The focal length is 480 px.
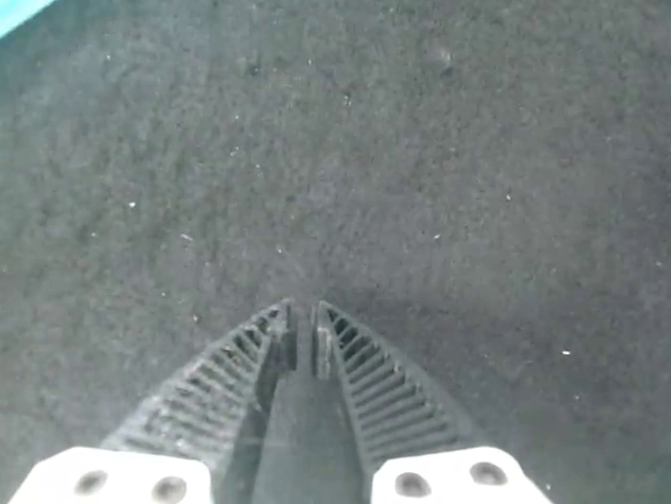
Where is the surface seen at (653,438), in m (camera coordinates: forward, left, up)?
(0.134, -0.088, -0.051)

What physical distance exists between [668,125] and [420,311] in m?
0.089

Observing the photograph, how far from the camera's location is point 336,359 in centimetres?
10.5

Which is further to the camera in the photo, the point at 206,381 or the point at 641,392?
the point at 641,392

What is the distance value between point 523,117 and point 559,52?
0.022 meters

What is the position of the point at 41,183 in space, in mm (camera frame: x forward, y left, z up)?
(143, 88, 21)

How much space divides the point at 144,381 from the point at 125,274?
0.103ft

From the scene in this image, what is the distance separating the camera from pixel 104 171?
0.467 ft

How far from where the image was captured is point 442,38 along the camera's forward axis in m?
0.142

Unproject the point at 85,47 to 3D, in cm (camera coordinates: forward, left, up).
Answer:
(14.5, 7.6, 6.2)

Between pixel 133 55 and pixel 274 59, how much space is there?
0.043m

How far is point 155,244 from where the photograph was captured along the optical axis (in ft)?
0.462

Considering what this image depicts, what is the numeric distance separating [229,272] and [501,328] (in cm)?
7.9

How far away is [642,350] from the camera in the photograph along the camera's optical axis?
0.136 m

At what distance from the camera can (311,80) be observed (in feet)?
0.466

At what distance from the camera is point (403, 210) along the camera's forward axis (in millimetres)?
140

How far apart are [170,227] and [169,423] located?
7.0 centimetres

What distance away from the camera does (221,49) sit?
0.472ft

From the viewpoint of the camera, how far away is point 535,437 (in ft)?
0.442

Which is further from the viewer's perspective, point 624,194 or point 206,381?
point 624,194
